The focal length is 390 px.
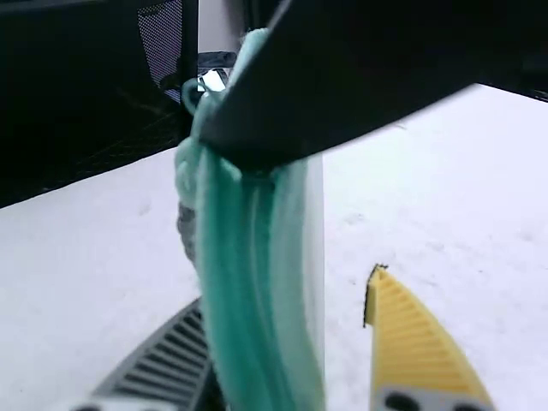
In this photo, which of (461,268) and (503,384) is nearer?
(503,384)

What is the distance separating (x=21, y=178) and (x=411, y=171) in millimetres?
625

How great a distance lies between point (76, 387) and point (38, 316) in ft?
0.29

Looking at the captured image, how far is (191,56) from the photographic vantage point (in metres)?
0.76

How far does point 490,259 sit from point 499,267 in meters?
0.01

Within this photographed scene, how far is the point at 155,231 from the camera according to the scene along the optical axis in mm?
414

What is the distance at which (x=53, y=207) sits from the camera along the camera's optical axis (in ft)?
1.52

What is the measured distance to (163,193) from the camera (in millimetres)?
470

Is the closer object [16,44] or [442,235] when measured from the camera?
[442,235]

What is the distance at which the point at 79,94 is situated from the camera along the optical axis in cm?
61.0

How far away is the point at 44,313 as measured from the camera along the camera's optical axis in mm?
334

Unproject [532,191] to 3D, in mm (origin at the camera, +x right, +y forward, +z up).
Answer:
(283, 425, 16)

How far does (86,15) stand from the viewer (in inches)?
20.64

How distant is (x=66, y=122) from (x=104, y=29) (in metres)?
0.17

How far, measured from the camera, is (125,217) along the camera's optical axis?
43.7cm

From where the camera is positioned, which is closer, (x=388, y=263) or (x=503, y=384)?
(x=503, y=384)

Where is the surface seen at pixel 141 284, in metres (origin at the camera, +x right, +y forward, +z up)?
(-0.120, 0.353, -0.072)

